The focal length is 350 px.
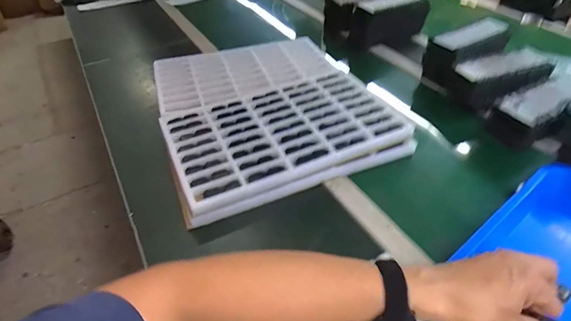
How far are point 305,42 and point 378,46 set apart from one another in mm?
223

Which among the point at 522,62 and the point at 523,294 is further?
the point at 522,62

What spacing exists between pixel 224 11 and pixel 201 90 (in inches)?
32.58

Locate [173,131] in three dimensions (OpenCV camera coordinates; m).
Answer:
(-0.208, -0.054, 0.648)

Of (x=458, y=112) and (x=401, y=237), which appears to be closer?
(x=401, y=237)

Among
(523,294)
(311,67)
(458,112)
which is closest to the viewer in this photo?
(523,294)

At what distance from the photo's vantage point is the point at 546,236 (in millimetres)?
507

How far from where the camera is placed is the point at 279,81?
31.34 inches

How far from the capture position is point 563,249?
49.5 cm

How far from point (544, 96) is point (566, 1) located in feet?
2.047

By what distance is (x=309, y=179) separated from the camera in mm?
574

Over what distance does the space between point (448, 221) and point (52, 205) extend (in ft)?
5.014

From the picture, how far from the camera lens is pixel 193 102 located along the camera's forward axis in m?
0.732

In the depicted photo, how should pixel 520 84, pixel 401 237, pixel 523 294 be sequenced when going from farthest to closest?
pixel 520 84 → pixel 401 237 → pixel 523 294

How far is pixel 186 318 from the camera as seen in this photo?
28.0 cm

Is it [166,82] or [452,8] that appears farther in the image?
[452,8]

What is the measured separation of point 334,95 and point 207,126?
0.883ft

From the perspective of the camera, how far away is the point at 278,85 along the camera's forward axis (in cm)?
77.9

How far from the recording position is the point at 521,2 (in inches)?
42.03

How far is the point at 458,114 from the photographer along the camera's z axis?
75.1cm

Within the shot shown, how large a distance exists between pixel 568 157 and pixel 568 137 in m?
0.042

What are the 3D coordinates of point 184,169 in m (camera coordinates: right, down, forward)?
(-0.166, 0.015, 0.572)

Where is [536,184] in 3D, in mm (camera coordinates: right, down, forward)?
(387, 37, 523)
